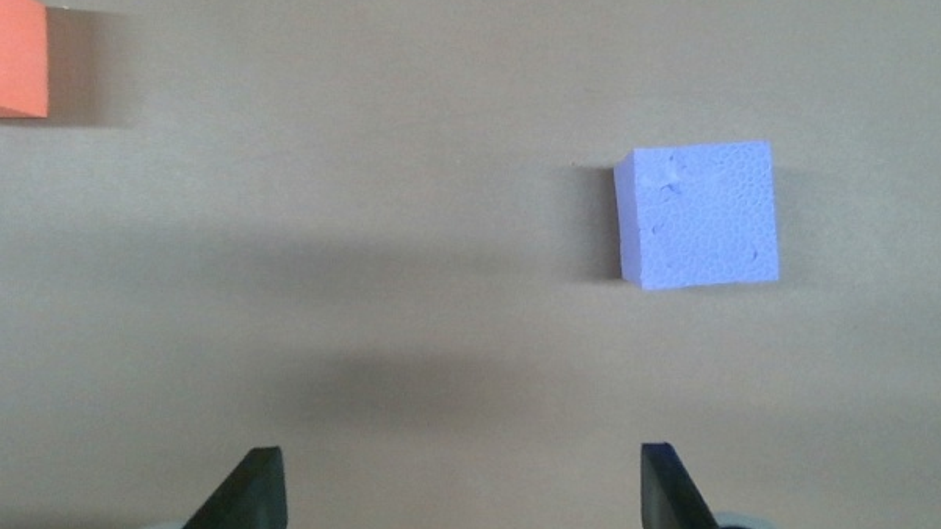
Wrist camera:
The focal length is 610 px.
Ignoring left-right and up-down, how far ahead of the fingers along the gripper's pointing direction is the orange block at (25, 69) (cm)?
18
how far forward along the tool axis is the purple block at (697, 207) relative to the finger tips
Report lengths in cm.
10
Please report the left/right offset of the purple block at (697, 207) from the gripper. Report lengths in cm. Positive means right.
9
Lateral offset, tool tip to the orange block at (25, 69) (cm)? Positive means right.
-24
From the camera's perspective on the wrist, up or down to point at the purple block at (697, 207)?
up
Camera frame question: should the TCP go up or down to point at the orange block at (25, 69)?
up
